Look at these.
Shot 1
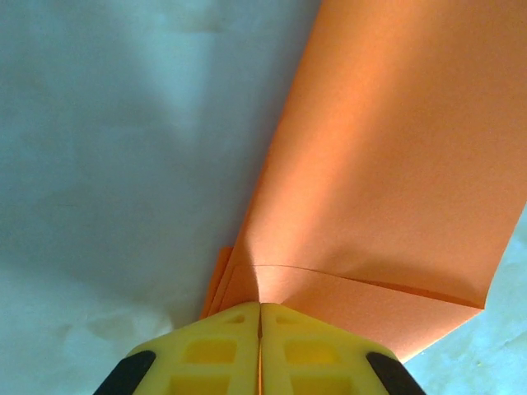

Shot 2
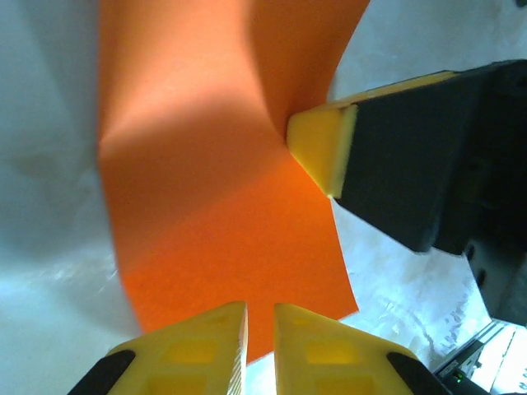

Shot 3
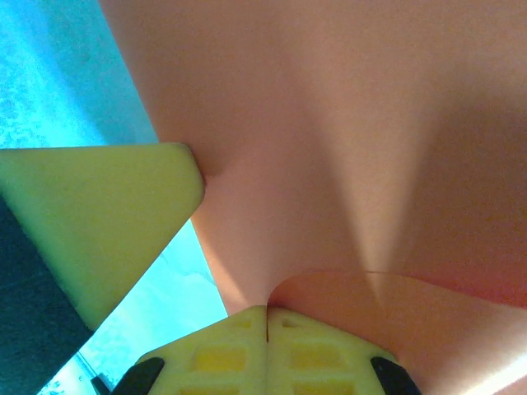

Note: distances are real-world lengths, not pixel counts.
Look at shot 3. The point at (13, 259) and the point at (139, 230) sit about 0.8 inches from each other.
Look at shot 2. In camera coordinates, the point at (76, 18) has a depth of 3.4 inches.
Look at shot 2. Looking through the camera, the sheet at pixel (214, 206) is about 5.1 inches away.
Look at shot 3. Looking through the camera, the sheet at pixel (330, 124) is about 2.3 inches away.
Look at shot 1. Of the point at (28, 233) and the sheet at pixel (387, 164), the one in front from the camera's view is the point at (28, 233).
